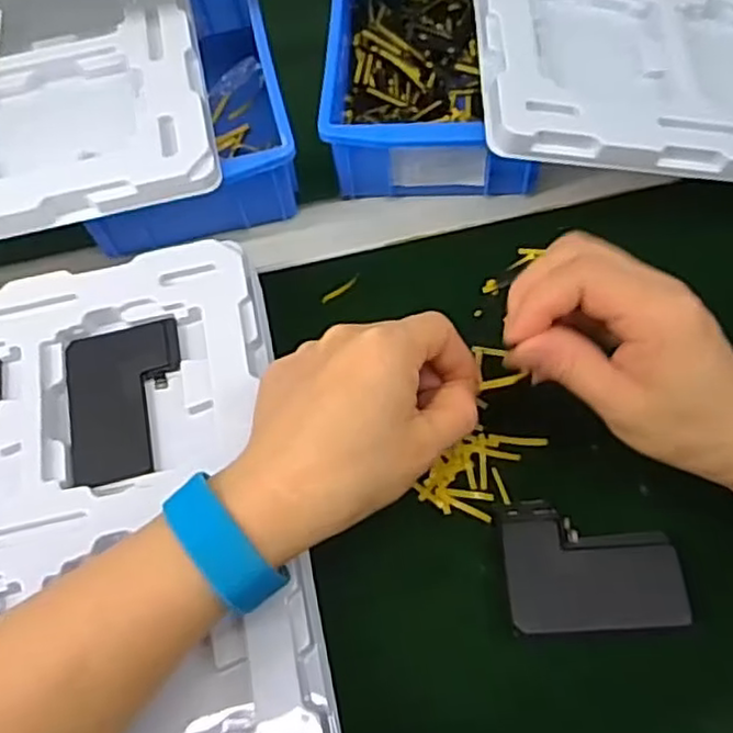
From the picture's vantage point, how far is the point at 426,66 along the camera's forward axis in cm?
48.3

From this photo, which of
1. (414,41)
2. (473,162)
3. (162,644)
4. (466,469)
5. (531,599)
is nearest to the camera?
(162,644)

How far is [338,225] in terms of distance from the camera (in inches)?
17.40

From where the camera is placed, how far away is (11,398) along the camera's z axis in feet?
1.189

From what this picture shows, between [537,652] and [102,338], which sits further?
[102,338]

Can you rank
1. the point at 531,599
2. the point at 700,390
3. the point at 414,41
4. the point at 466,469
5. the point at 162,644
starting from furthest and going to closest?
the point at 414,41, the point at 466,469, the point at 531,599, the point at 700,390, the point at 162,644

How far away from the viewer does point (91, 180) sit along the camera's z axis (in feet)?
1.243

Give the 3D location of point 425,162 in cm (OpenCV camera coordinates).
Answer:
(3.5, -12.1, 42.9)

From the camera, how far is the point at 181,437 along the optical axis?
1.151 feet

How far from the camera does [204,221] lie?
425mm

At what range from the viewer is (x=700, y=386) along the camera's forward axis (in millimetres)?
280

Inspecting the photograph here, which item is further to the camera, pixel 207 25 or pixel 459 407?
pixel 207 25

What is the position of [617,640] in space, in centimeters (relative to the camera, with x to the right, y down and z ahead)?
(11.4, 12.4, 32.8)

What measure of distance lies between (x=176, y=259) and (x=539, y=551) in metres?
0.237

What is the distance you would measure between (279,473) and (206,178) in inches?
7.32

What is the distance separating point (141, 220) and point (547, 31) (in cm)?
25.4

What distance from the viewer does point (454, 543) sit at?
35.8 centimetres

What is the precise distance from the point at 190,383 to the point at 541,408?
0.181m

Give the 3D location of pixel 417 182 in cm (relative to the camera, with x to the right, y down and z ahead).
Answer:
(3.1, -11.1, 43.6)

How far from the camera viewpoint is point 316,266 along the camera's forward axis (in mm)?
431

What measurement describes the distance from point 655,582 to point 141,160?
329 mm

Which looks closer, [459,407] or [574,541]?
[459,407]

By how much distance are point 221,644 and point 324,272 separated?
217 millimetres
